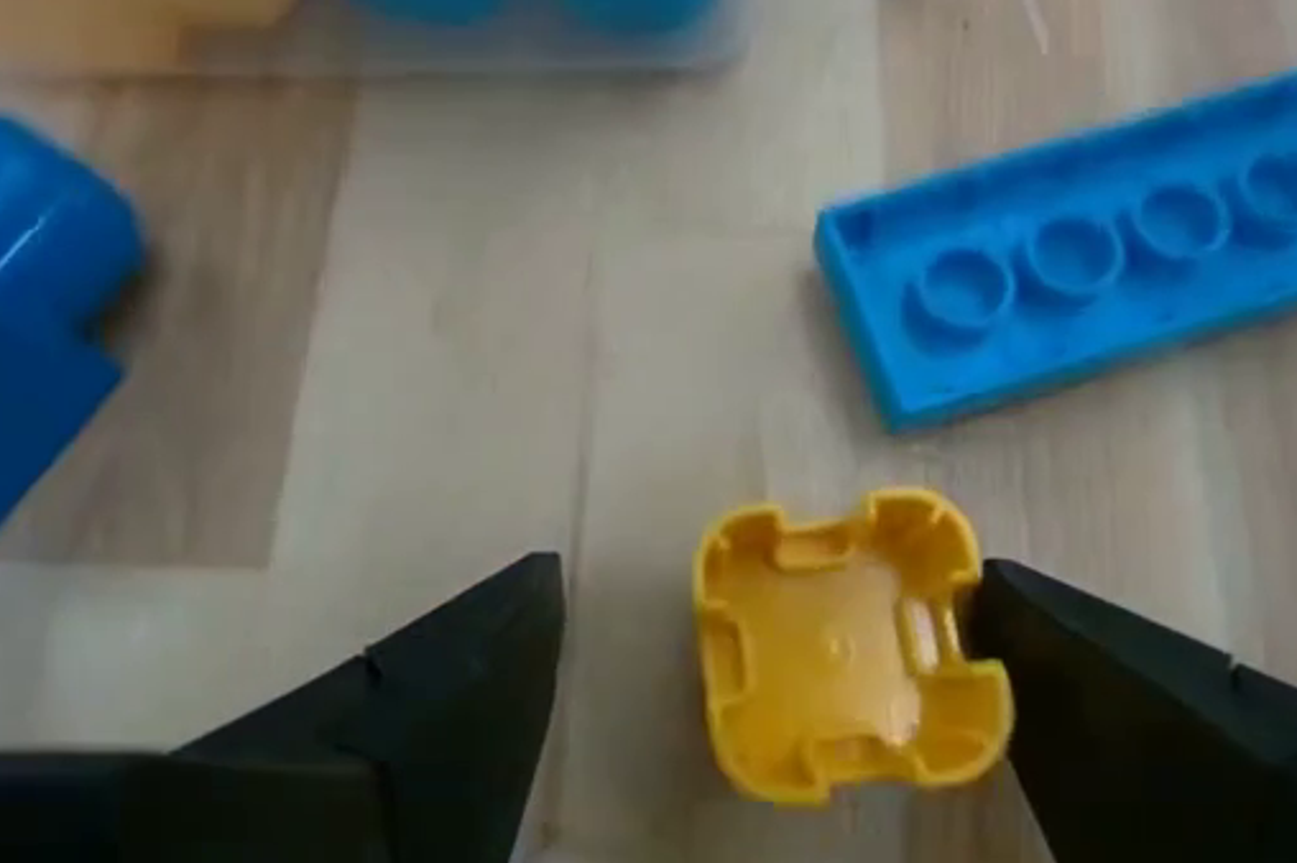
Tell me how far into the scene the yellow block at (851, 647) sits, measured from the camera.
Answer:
I'd estimate 10.0 centimetres.
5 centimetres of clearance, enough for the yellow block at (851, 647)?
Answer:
Yes
